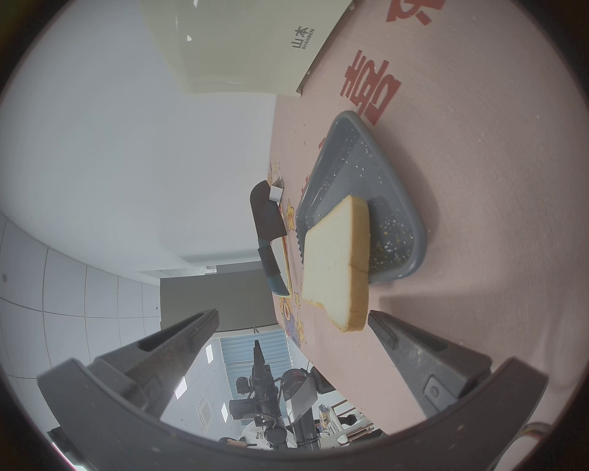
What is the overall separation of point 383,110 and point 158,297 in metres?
3.77

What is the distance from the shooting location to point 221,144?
434 mm

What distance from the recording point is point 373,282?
84 mm

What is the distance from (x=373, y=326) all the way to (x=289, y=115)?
0.32 metres

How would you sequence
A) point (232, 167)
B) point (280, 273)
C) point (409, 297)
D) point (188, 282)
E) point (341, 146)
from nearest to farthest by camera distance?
point (409, 297) < point (341, 146) < point (280, 273) < point (232, 167) < point (188, 282)

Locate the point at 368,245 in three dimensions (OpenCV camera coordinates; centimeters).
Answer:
(4.3, 0.6, 8.8)

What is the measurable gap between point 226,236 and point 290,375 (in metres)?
0.93

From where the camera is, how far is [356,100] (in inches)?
3.52

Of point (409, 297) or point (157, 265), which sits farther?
point (157, 265)

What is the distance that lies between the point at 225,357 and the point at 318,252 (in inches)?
241.23

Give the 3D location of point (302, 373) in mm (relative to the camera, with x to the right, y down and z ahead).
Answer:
(22, 374, 348)

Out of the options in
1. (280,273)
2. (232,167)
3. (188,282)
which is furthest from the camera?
(188,282)

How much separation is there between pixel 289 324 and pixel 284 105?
557 millimetres

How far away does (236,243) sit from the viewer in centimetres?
121.0

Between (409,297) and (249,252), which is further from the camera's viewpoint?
(249,252)

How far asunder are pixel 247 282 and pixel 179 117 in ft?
3.85

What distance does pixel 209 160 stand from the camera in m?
0.48

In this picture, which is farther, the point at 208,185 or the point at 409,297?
the point at 208,185

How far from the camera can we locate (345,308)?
8.2 centimetres

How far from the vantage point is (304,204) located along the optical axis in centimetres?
18.9

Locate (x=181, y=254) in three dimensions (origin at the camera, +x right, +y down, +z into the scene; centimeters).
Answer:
(-98.6, 17.0, 121.5)

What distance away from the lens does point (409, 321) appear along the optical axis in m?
0.07

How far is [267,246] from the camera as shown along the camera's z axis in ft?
1.05
